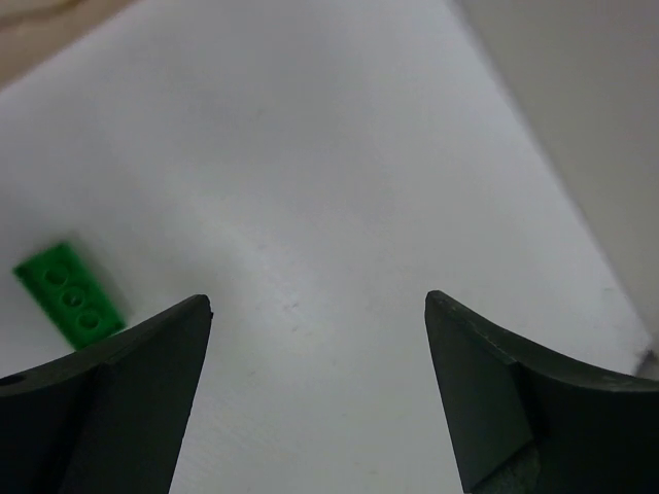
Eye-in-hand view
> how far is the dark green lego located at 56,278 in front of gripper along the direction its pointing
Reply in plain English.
About 6.3cm along the axis.
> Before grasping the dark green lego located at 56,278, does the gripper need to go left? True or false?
true
